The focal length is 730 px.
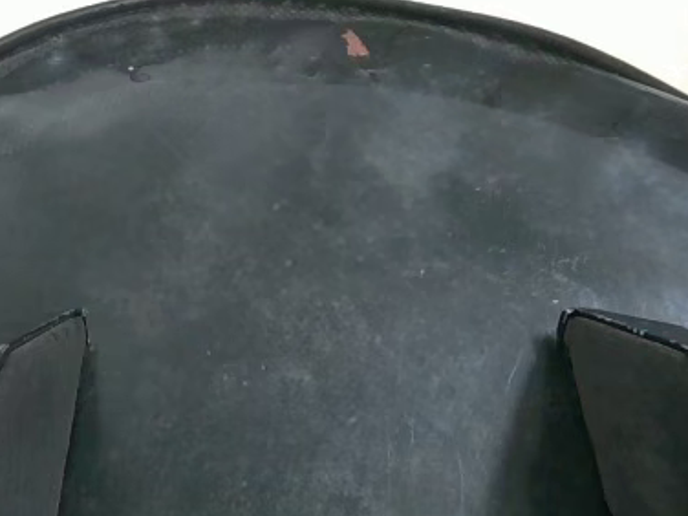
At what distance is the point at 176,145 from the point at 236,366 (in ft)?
0.143

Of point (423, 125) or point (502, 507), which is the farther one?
point (423, 125)

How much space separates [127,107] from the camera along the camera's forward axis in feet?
0.424

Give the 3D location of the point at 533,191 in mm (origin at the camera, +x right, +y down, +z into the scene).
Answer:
(32, -11, 128)

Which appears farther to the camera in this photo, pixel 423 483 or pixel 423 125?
pixel 423 125

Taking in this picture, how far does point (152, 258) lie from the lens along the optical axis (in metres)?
0.113

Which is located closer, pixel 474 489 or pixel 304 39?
pixel 474 489

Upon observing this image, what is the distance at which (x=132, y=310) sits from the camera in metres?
0.108

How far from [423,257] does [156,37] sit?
0.220 feet

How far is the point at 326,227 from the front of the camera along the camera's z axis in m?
0.120

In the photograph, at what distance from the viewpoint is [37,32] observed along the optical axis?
132 mm

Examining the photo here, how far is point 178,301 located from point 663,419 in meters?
0.067

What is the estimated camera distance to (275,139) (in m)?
0.129

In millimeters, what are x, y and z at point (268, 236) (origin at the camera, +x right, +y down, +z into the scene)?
(-12, -3, 118)

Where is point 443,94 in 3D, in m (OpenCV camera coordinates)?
(0.018, -0.031, 0.139)

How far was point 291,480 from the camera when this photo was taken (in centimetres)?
9.8

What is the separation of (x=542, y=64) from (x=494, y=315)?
0.172ft

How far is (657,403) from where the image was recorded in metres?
0.084

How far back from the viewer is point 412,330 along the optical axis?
0.366ft

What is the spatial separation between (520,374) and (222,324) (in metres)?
0.045

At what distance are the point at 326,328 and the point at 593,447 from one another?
0.040 meters
